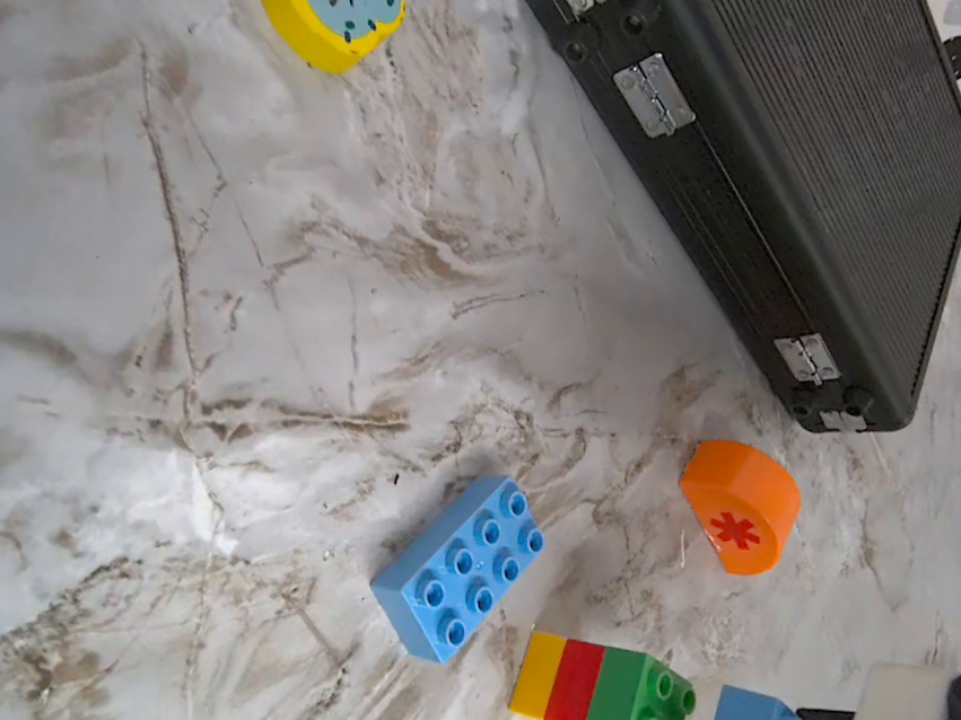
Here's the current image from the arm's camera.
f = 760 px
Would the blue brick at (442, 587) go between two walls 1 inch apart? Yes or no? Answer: No.
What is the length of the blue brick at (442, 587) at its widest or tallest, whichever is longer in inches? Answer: 2.6 inches.
